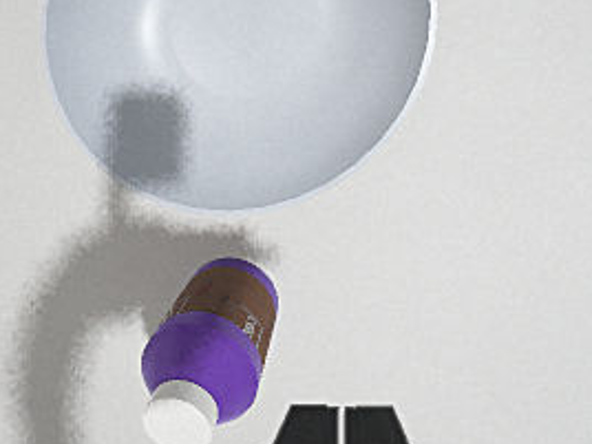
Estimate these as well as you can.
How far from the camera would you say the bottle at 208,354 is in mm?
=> 206
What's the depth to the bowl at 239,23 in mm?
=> 252
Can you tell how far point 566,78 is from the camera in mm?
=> 246
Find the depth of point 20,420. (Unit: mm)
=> 354
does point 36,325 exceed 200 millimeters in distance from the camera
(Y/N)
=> Y
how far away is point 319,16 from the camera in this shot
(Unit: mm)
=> 247
